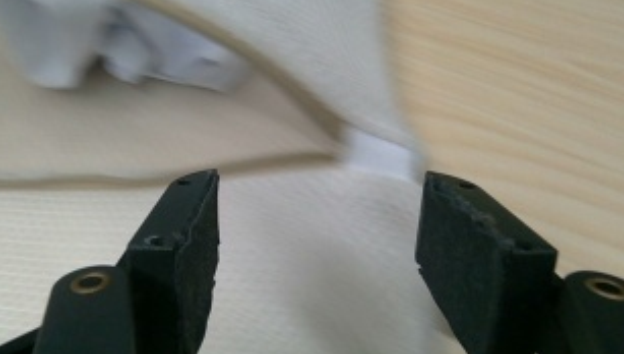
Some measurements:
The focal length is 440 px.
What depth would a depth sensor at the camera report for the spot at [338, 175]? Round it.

17 centimeters

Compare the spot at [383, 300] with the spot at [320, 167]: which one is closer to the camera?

the spot at [383, 300]

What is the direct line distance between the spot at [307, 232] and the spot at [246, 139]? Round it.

5 centimeters

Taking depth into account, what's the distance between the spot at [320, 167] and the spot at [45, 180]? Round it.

11 centimeters

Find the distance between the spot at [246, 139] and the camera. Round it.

18 centimeters

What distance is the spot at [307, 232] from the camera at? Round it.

16 centimeters

